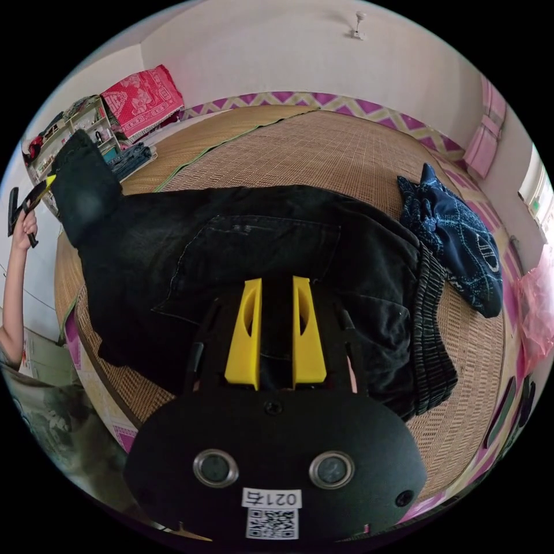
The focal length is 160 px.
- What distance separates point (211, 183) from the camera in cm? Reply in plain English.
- Point (211, 183) sits about 44.4 cm away.
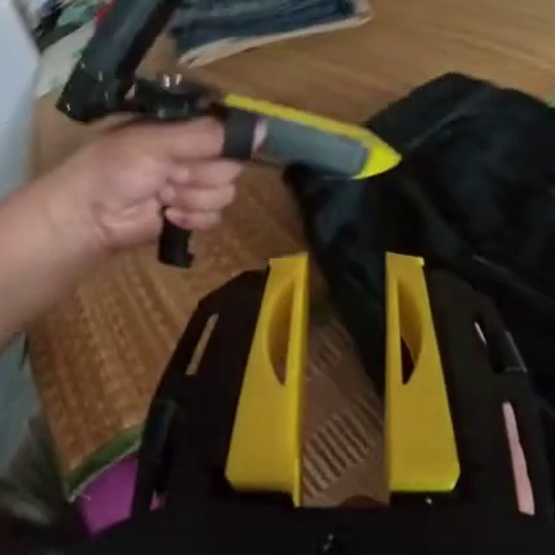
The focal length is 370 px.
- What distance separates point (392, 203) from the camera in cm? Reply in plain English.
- Point (392, 203) sits about 49.6 cm away.
